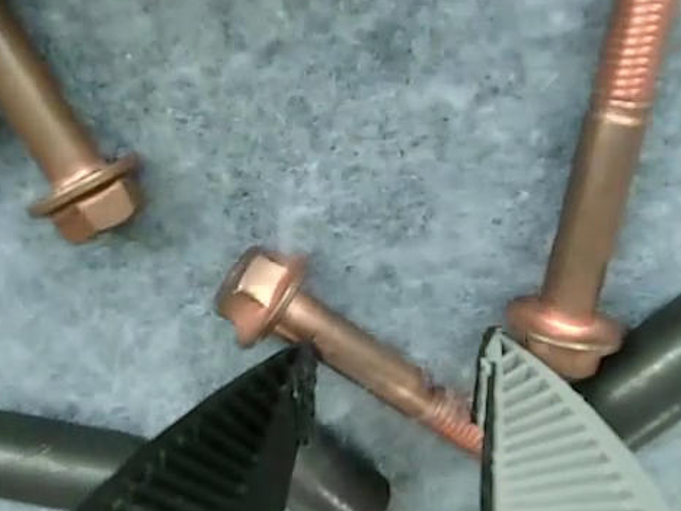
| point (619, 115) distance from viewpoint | 0.102 m |
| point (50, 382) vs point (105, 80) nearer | point (105, 80) |
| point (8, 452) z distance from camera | 0.130 m |
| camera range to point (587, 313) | 0.114 m |
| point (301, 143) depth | 0.114 m |
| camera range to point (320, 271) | 0.124 m |
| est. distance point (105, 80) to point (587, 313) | 0.091 m |
